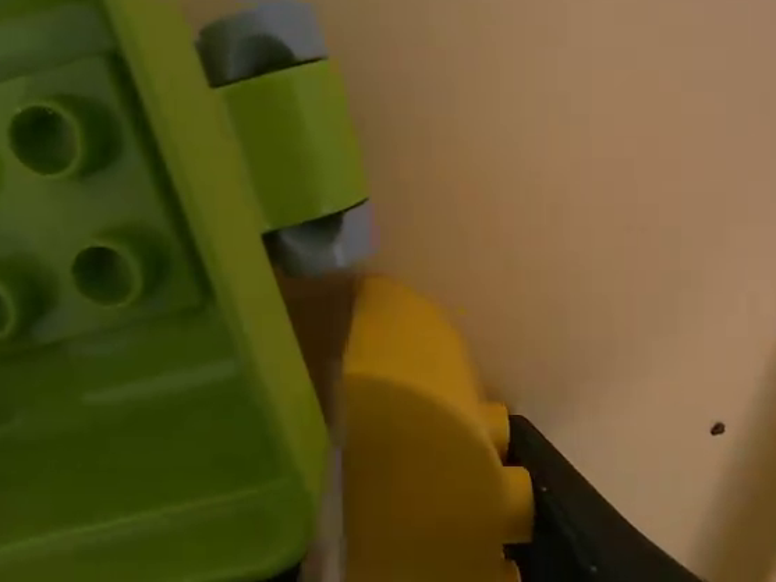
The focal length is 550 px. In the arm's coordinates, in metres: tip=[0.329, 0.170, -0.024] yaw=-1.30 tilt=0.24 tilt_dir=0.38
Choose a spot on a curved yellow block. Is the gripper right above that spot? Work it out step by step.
Curved yellow block: pixel (436, 506)
Going straight down, the gripper lands at: (406, 450)
Error right in the image ~ 0.005 m
Error up in the image ~ 0.008 m (as if seen from straight overhead; perspective puts the point's pixel below the landing spot)
Image right, in the arm's axes = (cos(yaw), sin(yaw)) = (cos(-1.30), sin(-1.30)) = (0.267, -0.964)
Image up, in the arm's axes = (-sin(yaw), cos(yaw)) = (0.964, 0.267)
Move = error right * image right + error up * image up = 0.005 * (0.267, -0.964) + 0.008 * (0.964, 0.267) = (0.009, -0.003) m
Goal = tip + move = (0.329, 0.170) + (0.009, -0.003) = (0.338, 0.167) m
Length of the move = sqrt(0.009**2 + (-0.003)**2) = 0.009 m
Lined up (within 0.02 m)? 0.009 < 0.02, so yes
